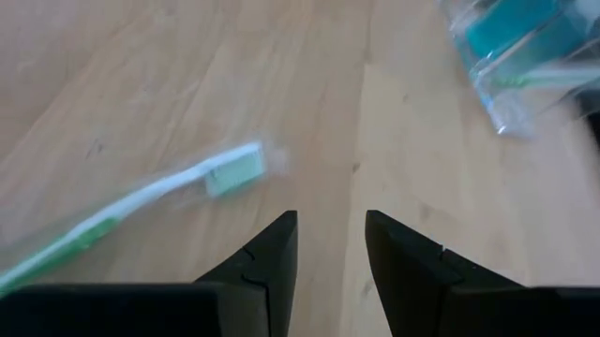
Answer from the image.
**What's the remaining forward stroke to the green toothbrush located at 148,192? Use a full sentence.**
Only counting the approach direction, the green toothbrush located at 148,192 is forward of the fingertip plane by 0.5 inches.

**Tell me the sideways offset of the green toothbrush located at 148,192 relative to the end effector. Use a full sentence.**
The sideways correction needed to align the end effector with the green toothbrush located at 148,192 is 2.8 inches left.

